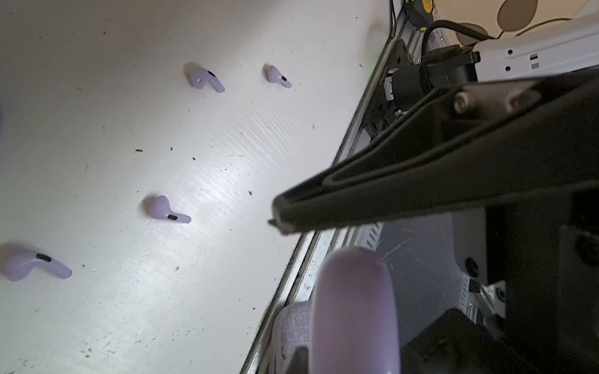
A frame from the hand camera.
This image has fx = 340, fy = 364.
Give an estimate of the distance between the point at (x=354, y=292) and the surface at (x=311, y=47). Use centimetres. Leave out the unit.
38
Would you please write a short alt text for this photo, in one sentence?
Light purple earbuds lie scattered on a white tabletop beside a dark robotic gripper.
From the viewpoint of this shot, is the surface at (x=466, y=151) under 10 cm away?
Yes
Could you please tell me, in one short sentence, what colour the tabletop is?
The tabletop is white.
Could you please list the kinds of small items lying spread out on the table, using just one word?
Earbuds
